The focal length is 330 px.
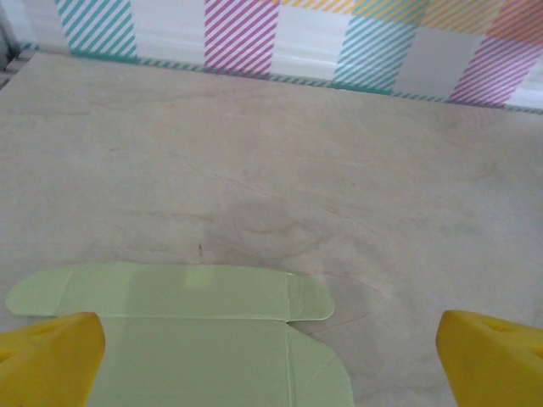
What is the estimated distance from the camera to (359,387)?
19.9 centimetres

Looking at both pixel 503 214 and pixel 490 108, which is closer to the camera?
pixel 503 214

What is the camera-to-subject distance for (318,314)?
0.225m

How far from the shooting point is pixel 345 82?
459mm

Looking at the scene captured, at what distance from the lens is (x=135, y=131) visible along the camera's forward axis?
32.3cm

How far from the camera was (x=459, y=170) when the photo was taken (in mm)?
355

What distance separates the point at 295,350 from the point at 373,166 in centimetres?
20.6

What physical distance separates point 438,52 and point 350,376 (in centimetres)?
41.8

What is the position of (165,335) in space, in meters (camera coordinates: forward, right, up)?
(0.203, -0.062, -0.080)

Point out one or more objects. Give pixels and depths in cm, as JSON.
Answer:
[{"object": "paper box", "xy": [204, 339], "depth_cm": 20.4}]

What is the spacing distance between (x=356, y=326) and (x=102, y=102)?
1.066 ft

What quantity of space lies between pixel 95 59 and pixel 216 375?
0.388 metres

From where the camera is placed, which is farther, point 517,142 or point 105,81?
point 517,142

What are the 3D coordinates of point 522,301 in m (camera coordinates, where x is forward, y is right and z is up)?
(0.255, 0.198, -0.075)

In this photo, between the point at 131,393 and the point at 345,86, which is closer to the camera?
the point at 131,393

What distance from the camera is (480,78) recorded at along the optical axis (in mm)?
457

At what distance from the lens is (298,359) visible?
0.670 feet

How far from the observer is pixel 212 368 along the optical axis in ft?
0.637
